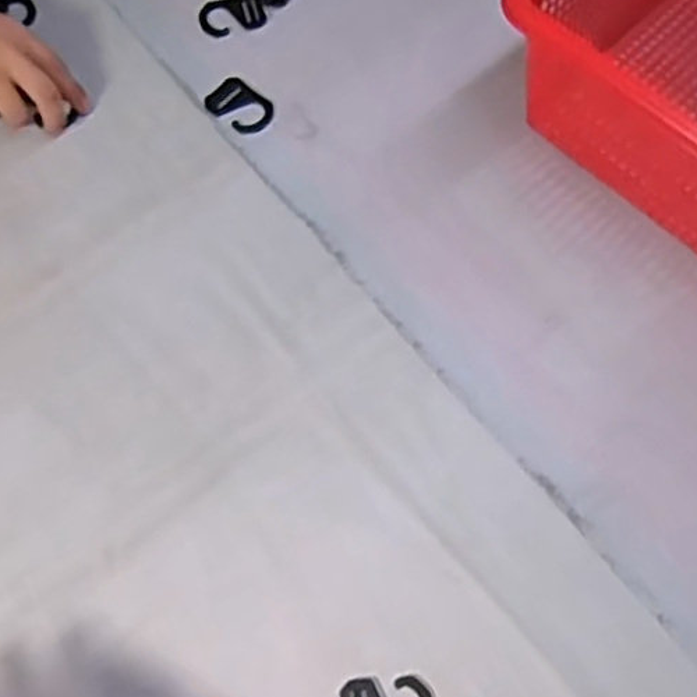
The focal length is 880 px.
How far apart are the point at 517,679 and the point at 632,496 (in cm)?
12.9

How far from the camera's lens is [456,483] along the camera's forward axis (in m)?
0.529

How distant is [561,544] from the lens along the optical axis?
525 millimetres

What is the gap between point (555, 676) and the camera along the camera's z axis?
1.618ft

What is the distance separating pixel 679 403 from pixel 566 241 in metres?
0.130

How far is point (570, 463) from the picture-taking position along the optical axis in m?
0.541

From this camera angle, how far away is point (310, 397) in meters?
0.548

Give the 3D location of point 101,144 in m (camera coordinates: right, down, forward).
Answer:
(-0.177, -0.146, 0.624)

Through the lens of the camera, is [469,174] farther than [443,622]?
Yes

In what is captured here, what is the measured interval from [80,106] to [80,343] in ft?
0.612

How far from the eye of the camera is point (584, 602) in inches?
20.19

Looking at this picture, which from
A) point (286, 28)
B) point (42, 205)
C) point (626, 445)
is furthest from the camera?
point (286, 28)

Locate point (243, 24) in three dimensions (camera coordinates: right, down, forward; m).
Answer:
(-0.081, -0.248, 0.672)

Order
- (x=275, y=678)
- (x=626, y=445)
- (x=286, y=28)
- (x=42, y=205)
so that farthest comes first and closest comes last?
(x=286, y=28) → (x=42, y=205) → (x=626, y=445) → (x=275, y=678)

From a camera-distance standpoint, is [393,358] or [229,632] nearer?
[229,632]

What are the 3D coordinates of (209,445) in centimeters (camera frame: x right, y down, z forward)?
(-8.6, 6.0, 54.1)

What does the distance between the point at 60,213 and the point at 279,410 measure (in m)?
0.212

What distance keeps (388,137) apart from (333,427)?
0.717 ft

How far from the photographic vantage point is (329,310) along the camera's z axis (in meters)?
0.574

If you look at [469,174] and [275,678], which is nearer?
[275,678]

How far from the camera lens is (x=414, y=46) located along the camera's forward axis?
65.4cm

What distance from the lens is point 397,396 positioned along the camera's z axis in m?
0.553

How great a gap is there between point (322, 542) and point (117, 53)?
1.300 feet
